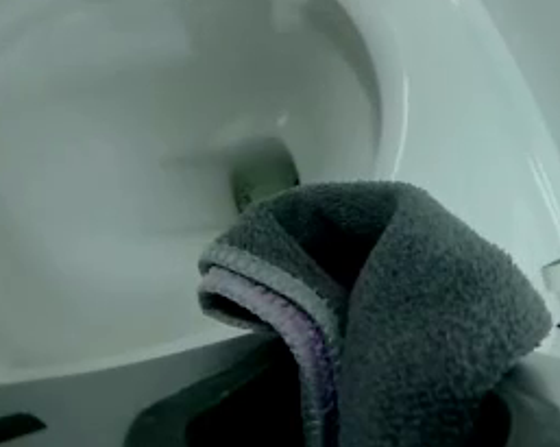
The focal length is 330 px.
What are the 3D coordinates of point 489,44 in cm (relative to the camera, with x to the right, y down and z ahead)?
(11.3, -9.8, 14.0)

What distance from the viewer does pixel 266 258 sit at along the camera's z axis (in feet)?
0.288

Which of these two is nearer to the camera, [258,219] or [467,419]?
[467,419]

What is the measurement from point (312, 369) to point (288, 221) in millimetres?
41

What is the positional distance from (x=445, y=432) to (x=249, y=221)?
0.237ft

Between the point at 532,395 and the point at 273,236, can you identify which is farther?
the point at 273,236

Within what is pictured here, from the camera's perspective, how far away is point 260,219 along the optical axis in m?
0.097

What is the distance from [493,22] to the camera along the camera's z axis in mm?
140

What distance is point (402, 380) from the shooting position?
67mm

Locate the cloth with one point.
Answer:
[393,315]

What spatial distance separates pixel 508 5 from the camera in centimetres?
12.8

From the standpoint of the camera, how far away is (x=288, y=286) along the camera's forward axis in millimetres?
84

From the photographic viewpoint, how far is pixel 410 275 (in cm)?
7.6

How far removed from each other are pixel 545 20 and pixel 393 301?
163 millimetres

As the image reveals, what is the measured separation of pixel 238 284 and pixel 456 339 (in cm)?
5.5

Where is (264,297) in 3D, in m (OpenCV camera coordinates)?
(-0.004, 0.019, 0.087)

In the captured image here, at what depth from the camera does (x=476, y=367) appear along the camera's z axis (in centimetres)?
6.2
